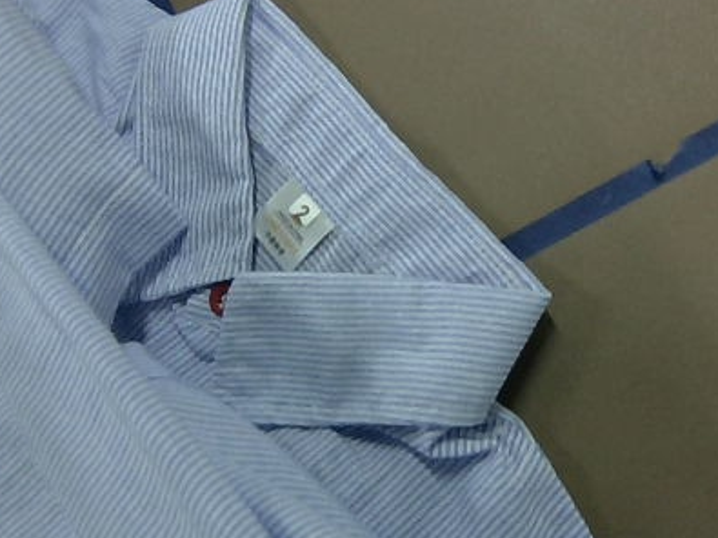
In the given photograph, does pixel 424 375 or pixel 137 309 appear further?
pixel 137 309

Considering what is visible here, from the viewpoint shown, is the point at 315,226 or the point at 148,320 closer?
the point at 315,226

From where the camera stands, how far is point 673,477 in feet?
0.798

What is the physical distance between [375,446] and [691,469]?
0.324ft

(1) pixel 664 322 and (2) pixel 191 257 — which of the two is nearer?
(1) pixel 664 322

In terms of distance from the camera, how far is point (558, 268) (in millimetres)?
266

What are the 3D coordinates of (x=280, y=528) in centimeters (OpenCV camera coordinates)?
(-2.1, 7.2, 23.4)

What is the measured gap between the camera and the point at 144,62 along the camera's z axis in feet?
1.071

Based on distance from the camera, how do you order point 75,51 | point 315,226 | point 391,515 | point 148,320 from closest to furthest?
point 391,515, point 315,226, point 148,320, point 75,51

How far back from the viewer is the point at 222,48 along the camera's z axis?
0.309 meters

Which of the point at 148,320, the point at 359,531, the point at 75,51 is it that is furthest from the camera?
the point at 75,51

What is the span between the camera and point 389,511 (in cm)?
26.5

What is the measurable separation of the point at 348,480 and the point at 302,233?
0.278 feet

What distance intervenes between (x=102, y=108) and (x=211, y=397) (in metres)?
0.129

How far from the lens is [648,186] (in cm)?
25.9

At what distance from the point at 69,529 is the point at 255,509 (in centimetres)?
10.0

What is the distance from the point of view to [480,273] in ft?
0.871

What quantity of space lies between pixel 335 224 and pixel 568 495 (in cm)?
11.6

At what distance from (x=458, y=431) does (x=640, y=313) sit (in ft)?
0.222

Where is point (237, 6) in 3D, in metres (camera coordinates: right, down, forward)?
(-0.044, -0.095, 0.312)

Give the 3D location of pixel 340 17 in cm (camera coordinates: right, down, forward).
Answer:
(-0.6, -9.1, 31.0)

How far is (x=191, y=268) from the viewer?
12.05 inches

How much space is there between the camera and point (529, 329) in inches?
10.03
